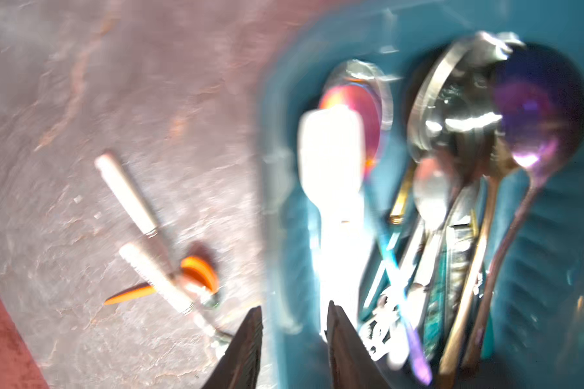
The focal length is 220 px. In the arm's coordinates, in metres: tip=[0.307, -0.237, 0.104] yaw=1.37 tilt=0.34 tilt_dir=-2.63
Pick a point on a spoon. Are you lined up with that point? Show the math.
Spoon: at (539, 87)
Going straight down, the gripper lands at: (319, 235)
Gap right in the picture: about 0.102 m
Gap up in the picture: about 0.092 m
Picture right, in the arm's axes = (cos(yaw), sin(yaw)) = (cos(1.37), sin(1.37)) = (0.199, 0.980)
Picture up, in the arm's axes = (-sin(yaw), cos(yaw)) = (-0.980, 0.199)
Move = gap right * picture right + gap up * picture up = 0.102 * (0.199, 0.980) + 0.092 * (-0.980, 0.199) = (-0.070, 0.118) m
Goal = tip + move = (0.307, -0.237) + (-0.070, 0.118) = (0.237, -0.119) m
Distance to move = sqrt((-0.070)^2 + 0.118^2) = 0.137 m
Lined up (within 0.02 m)? 0.137 >= 0.02, so no
